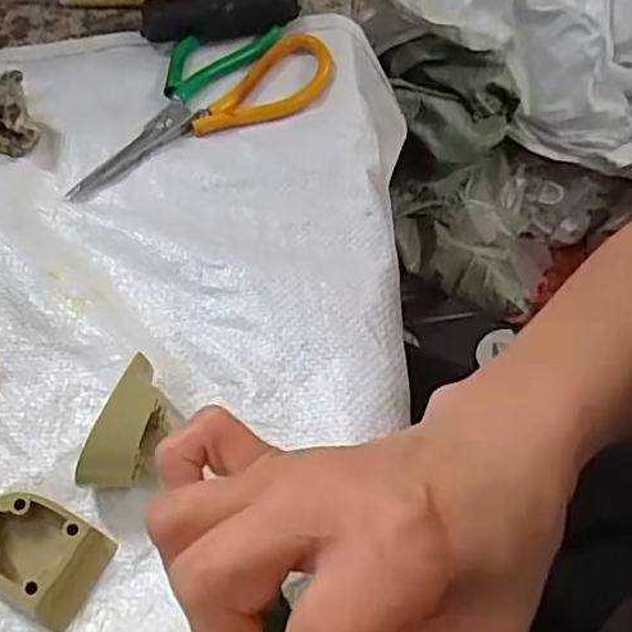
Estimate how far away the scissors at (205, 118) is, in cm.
45.6
